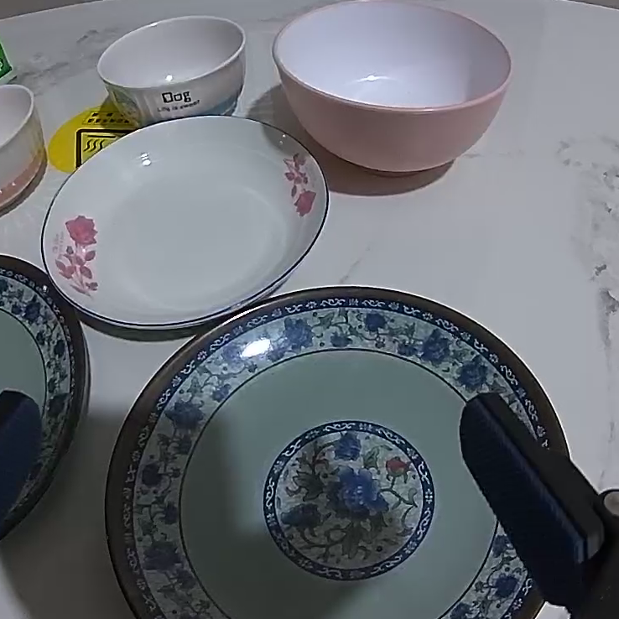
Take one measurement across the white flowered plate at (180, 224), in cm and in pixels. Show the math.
True size ≈ 17.2 cm
Opposite edges: (49, 275), (319, 167)
Size in the image = √((319 − 49)² + (275 − 167)²) = 291 px
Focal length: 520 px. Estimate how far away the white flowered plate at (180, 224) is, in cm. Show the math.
Depth = focal length × true size / size in the image = 520 × 17.2 / 291 = 30.7 cm
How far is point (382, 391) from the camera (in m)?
0.230
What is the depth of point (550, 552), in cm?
6.4
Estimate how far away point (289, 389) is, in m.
0.236
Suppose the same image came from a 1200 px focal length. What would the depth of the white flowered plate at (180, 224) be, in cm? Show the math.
Depth = focal length × true size / size in the image = 1200 × 17.2 / 291 = 70.9 cm
